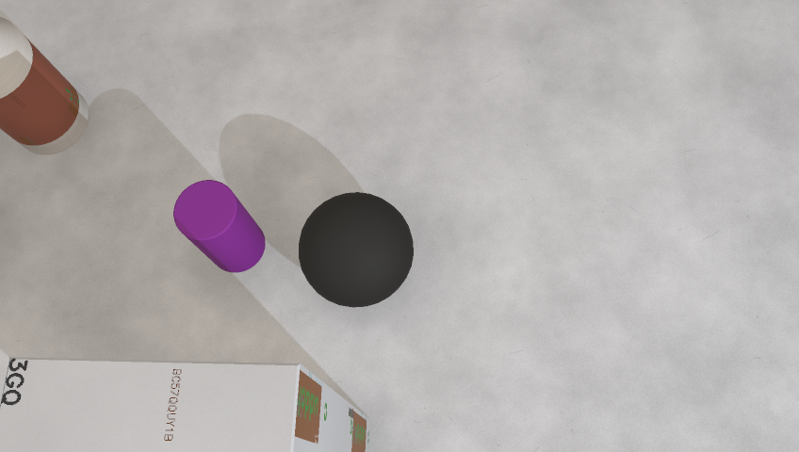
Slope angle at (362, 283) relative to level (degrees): 54 degrees
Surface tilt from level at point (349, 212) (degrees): 22 degrees
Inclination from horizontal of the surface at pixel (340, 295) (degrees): 70 degrees
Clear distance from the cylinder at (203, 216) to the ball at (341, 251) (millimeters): 31 millimeters
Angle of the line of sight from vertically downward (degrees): 20 degrees
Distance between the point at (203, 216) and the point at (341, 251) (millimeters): 80 millimeters
